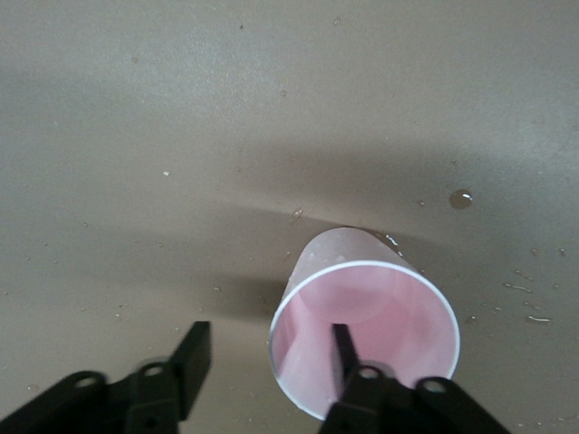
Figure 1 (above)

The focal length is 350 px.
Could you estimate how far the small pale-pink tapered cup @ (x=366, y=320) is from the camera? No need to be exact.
22 cm
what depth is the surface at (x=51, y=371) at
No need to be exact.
25 cm
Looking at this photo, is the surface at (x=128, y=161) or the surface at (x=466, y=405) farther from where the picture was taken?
The surface at (x=128, y=161)
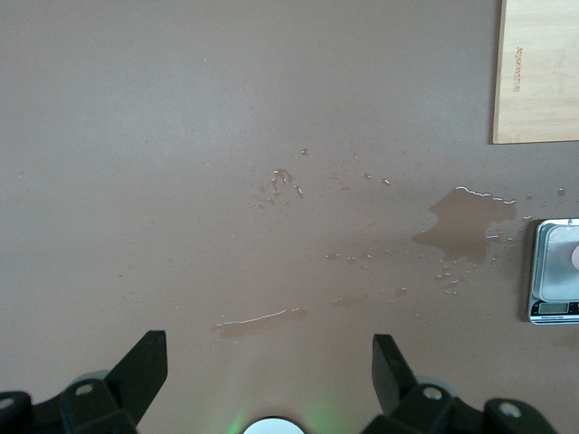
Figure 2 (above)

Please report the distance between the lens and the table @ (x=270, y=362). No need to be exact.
71 cm
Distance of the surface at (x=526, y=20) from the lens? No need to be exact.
57 cm
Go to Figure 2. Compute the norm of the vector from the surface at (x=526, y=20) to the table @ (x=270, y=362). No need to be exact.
76 cm
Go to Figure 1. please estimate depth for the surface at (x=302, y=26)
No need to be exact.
18 cm
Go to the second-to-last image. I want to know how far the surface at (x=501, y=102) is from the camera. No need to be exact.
19 cm
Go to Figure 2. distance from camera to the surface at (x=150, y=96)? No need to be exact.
60 cm
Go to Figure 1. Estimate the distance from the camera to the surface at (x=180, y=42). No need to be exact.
19 cm
